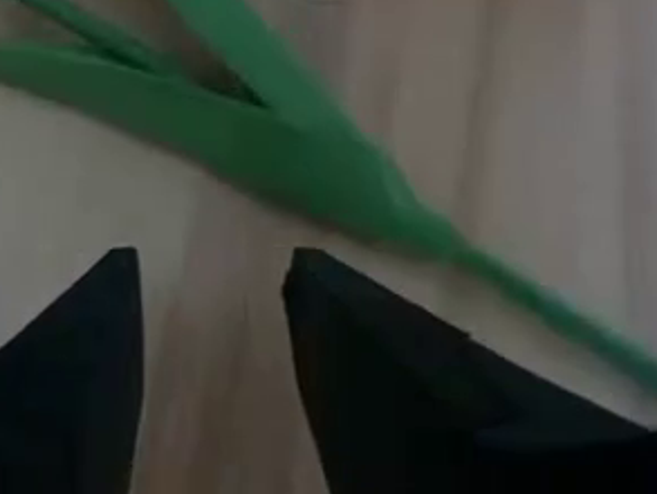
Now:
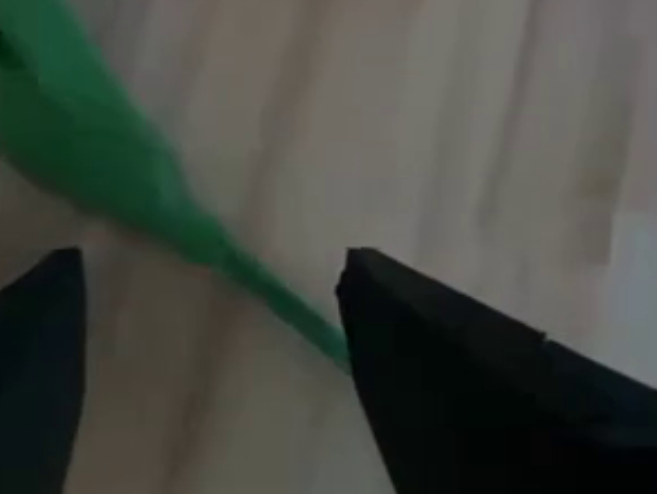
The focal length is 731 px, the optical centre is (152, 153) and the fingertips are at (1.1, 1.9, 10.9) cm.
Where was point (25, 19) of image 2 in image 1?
[254, 72]
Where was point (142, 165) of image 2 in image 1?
[369, 174]
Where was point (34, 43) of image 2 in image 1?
[264, 82]
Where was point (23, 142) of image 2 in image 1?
[265, 173]
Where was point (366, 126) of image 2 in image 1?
[554, 129]
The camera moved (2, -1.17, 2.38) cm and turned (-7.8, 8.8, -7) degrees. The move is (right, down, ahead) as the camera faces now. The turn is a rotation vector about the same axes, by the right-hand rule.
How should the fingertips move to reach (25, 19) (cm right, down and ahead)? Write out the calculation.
Same point in image 1: (254, 72)
Lens distortion: small
Corrected for the turn = (254, 72) rotated by (7.8, -8.8, 7) degrees = (158, -23)
Parallax in x = 158 - 25 = 133 px
Pixels from centre = 158 - 152 = 6 px
Depth = (focal length * move right - pixels from centre * move ahead) / parallax = (731 * 2 - 6 * 2.38) / 133 = (1462 - 14.28) / 133 = 1447.72 / 133 = 10.9 cm
Right of the camera = (x - centre x) * depth / focal length = (25 - 152) * 10.9 / 731 = -1.9 cm
Down from the camera = (y - centre y) * depth / focal length = (19 - 153) * 10.9 / 731 = -2.0 cm
From the fingertips = (right, down, depth) - fingertips = (-1.9, -2.0, 10.9) - (1.1, 1.9, 10.9) = (-3.0, -3.9, 0.0) cm
Between the fingers? no
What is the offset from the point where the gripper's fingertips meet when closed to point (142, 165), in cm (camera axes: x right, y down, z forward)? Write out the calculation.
Same point in image 1: (369, 174)
Lens distortion: small
Corrected for the turn = (369, 174) rotated by (7.8, -8.8, 7) degrees = (254, 94)
Parallax in x = 254 - 142 = 112 px
Pixels from centre = 254 - 152 = 102 px
Depth = (focal length * move right - pixels from centre * move ahead) / parallax = (731 * 2 - 102 * 2.38) / 112 = (1462 - 242.76) / 112 = 1219.24 / 112 = 10.9 cm
Right of the camera = (x - centre x) * depth / focal length = (142 - 152) * 10.9 / 731 = -0.1 cm
Down from the camera = (y - centre y) * depth / focal length = (165 - 153) * 10.9 / 731 = 0.2 cm
From the fingertips = (right, down, depth) - fingertips = (-0.1, 0.2, 10.9) - (1.1, 1.9, 10.9) = (-1.2, -1.7, 0.0) cm
Between the fingers? maybe
